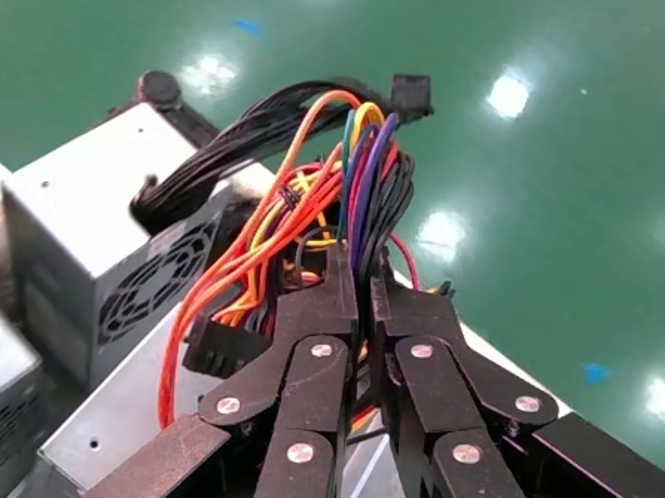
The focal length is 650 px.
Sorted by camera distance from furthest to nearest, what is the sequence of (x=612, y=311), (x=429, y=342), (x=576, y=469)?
(x=612, y=311) > (x=429, y=342) > (x=576, y=469)

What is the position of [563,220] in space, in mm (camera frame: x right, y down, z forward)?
(674, -82, 1918)

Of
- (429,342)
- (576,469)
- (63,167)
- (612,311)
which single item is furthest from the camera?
(612,311)

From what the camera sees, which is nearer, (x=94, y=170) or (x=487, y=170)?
(x=94, y=170)

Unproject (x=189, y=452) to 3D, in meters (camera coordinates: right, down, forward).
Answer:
(-0.020, 0.029, 0.092)

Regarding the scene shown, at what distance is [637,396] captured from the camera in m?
1.692

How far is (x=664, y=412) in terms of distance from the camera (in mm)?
1698

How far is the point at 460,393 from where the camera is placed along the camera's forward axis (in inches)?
4.09

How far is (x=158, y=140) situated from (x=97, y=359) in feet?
0.419

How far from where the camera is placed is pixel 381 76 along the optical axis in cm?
193.5

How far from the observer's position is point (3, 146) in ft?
4.492

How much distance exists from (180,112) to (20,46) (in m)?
1.297

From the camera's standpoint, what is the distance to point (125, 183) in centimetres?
30.6

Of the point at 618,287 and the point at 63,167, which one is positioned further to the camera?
the point at 618,287

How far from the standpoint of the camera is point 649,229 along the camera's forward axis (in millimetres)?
2043

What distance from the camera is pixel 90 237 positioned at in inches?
11.33

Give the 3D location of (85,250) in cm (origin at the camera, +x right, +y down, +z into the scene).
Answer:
(-10.9, 0.1, 28.4)

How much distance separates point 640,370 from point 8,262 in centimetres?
173.0

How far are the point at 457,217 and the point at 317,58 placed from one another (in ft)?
1.988

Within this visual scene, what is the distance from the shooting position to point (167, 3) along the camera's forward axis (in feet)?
5.742

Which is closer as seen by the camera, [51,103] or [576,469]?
[576,469]

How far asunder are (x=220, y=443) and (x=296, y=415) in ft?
0.040

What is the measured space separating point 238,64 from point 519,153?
88.5cm
